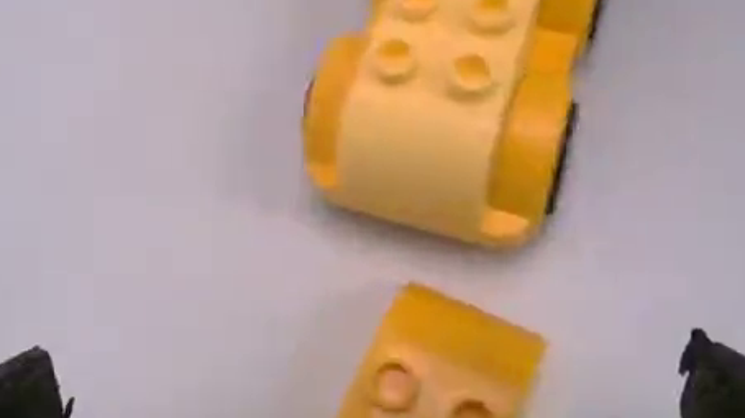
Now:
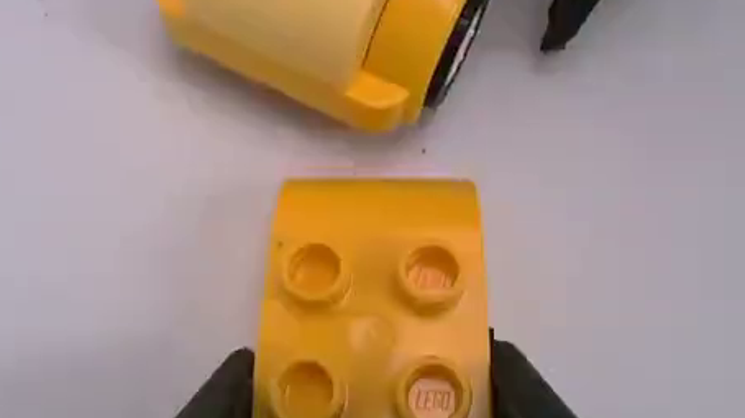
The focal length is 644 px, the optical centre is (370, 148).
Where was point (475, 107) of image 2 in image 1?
[580, 189]
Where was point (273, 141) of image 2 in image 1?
[426, 265]
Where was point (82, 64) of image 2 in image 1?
[259, 239]
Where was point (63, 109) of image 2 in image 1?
[257, 280]
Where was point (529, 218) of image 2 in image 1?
[653, 277]
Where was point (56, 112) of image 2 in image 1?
[253, 284]
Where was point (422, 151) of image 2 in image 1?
[548, 241]
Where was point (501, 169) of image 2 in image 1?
[618, 240]
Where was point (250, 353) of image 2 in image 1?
on the gripper
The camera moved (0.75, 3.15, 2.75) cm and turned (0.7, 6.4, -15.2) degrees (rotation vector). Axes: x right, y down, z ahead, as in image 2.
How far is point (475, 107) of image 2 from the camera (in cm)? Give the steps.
In image 1: (580, 189)
Lens distortion: small
With the camera's turn undone = (580, 189) rotated by (-0.7, -6.4, 15.2) degrees = (486, 238)
Disparity in y = 238 - 107 = 131 px
Pixels from centre = 238 - 148 = 90 px
Depth = (focal length * move down - pixels from centre * move ahead) / disparity = (644 * 3.15 - 90 * 2.75) / 131 = (2028.6 - 247.5) / 131 = 1781.1 / 131 = 13.6 cm
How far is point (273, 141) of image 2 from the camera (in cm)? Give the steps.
In image 1: (426, 265)
Lens distortion: small
With the camera's turn undone = (426, 265) rotated by (-0.7, -6.4, 15.2) degrees = (321, 274)
Disparity in y = 274 - 141 = 133 px
Pixels from centre = 274 - 148 = 126 px
Depth = (focal length * move down - pixels from centre * move ahead) / disparity = (644 * 3.15 - 126 * 2.75) / 133 = (2028.6 - 346.5) / 133 = 1682.1 / 133 = 12.6 cm
